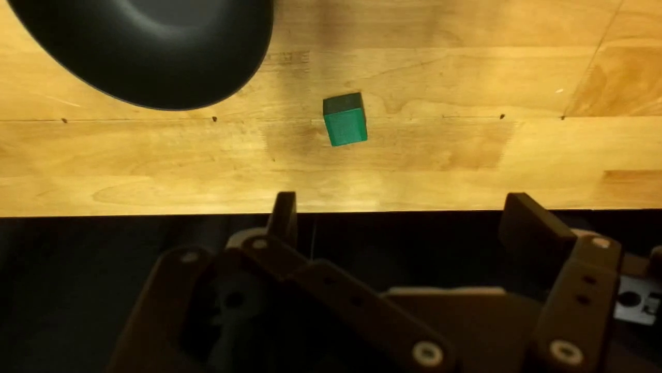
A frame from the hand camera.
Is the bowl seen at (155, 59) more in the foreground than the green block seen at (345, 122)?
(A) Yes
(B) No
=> (A) Yes
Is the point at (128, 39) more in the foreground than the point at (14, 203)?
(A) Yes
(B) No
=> (A) Yes
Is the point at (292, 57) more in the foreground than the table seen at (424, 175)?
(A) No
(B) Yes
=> (B) Yes
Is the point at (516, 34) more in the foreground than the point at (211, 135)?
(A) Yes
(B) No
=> (A) Yes
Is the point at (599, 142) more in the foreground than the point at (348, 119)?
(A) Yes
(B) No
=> (B) No
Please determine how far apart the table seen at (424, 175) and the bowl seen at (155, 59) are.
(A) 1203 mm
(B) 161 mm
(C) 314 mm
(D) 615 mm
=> (C) 314 mm
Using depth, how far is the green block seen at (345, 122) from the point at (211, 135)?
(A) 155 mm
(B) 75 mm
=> (A) 155 mm
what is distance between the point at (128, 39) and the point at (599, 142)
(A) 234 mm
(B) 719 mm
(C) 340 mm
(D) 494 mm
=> (D) 494 mm
